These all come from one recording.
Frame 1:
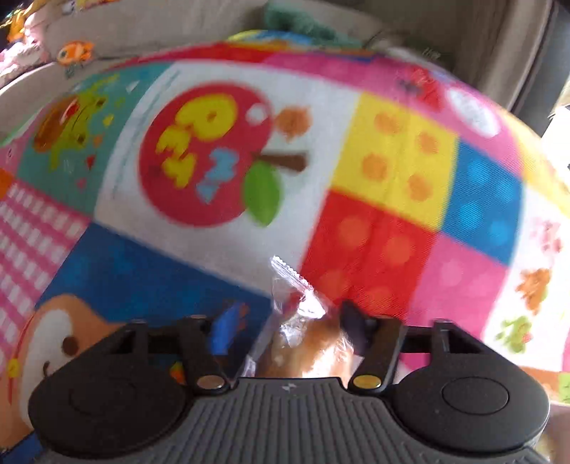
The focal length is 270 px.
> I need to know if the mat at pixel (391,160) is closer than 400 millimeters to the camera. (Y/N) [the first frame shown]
Y.
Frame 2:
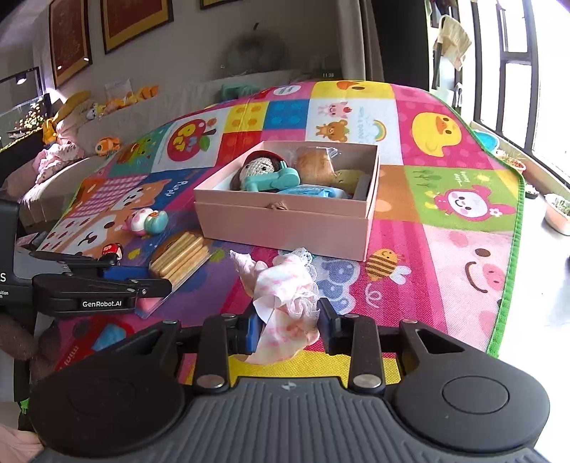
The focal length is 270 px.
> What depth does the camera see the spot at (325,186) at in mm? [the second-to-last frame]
About 196 millimeters.
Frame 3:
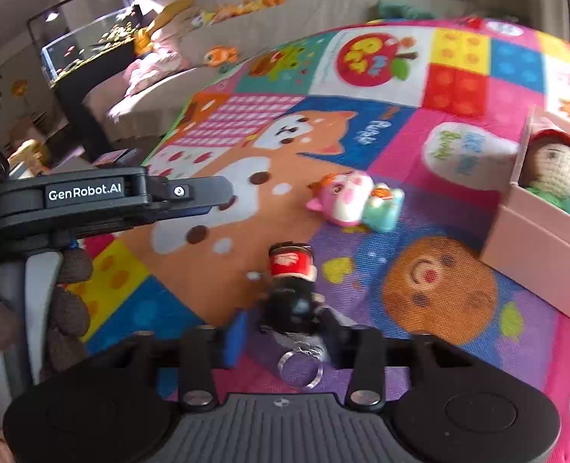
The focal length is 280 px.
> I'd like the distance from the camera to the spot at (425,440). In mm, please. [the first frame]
The spot at (425,440) sits about 35 millimeters away.
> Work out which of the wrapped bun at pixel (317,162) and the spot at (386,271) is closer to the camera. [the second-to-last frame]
The closer one is the spot at (386,271).
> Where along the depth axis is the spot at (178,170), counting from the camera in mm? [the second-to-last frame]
It's 567 millimeters away.
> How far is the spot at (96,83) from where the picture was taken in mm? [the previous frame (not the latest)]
About 1408 millimeters.
